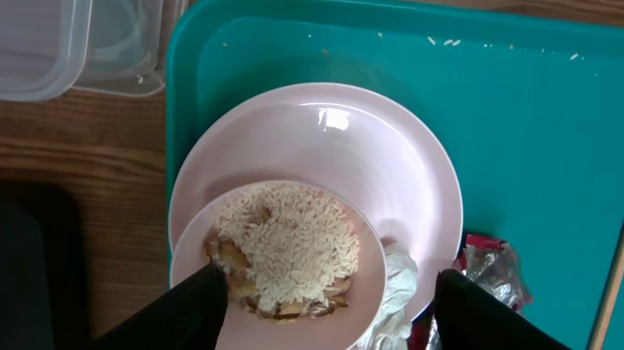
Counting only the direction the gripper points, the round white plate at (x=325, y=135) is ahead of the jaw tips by 5.3 in.
